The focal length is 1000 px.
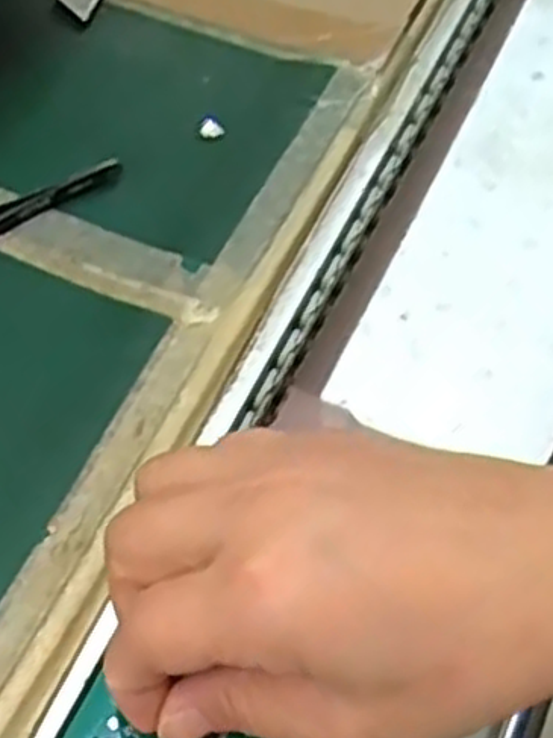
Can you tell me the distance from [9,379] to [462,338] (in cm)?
19.1

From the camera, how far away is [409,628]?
0.214 metres

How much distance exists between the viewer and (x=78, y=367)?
1.066 ft

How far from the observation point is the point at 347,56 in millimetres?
419

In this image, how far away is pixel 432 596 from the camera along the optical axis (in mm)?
215

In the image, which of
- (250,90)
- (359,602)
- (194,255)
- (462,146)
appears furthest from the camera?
(462,146)

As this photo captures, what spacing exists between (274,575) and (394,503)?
0.110ft

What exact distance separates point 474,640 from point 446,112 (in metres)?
0.320

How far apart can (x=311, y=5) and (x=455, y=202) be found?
105 mm

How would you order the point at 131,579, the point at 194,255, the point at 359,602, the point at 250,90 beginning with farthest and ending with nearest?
the point at 250,90 > the point at 194,255 > the point at 131,579 > the point at 359,602

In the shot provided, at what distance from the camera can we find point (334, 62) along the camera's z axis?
0.415m

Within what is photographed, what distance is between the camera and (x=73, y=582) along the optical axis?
278 millimetres

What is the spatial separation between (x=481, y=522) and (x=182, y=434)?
115mm

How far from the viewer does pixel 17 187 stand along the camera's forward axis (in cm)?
37.3

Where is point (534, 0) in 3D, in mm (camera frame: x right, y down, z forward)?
(130, -186, 551)

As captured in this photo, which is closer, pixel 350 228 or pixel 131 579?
pixel 131 579

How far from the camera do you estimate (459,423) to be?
393mm

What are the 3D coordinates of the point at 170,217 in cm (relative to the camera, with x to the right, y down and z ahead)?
(-3.8, -5.4, 36.6)

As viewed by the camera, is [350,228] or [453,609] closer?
[453,609]

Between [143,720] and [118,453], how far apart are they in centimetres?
8.5

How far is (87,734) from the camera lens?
0.875ft

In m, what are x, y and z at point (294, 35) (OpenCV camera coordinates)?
(0.006, -0.133, 0.426)

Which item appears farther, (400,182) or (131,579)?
(400,182)
